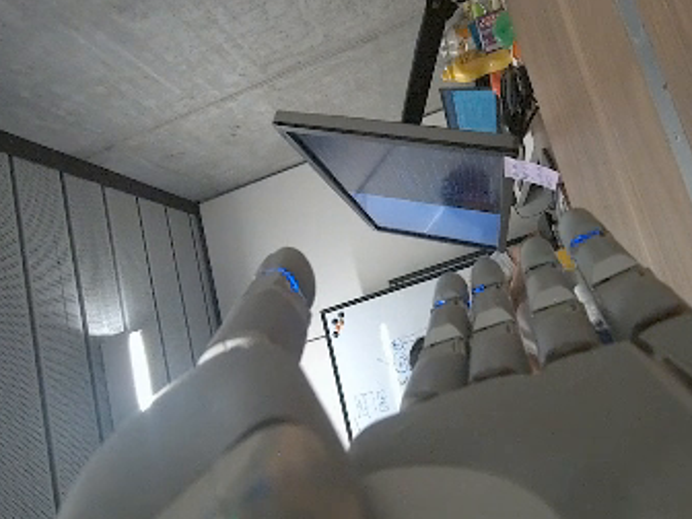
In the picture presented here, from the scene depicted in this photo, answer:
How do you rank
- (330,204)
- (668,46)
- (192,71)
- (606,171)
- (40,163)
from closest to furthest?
1. (668,46)
2. (606,171)
3. (192,71)
4. (40,163)
5. (330,204)

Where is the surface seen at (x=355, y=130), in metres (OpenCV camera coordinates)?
(0.017, -0.173, 0.671)

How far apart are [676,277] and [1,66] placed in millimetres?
1766

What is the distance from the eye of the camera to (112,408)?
1765 mm

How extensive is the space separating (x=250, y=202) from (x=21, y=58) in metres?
1.257

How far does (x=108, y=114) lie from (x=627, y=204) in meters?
1.859

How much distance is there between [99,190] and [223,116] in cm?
61.9

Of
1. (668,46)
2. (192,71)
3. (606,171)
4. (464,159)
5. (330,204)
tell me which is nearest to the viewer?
(668,46)

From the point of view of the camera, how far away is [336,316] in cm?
219.0

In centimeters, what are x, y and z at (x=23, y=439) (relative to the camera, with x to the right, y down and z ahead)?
(-96.0, 50.0, 145.7)

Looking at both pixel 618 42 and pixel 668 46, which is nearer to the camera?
pixel 668 46

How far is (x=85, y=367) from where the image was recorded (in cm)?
172.5

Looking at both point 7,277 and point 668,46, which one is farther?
point 7,277

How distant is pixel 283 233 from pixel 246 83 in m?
0.853

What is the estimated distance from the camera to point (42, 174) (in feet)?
5.953

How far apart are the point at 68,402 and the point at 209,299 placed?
3.082ft

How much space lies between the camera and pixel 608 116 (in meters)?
0.315

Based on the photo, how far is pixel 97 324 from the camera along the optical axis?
1835 millimetres

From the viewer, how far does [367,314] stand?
213.9 cm

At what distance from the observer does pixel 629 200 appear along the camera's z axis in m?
0.322

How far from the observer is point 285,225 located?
2482mm

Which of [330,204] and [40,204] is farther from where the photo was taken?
[330,204]

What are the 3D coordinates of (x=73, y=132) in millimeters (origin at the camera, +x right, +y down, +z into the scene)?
(-1018, -437, 1818)
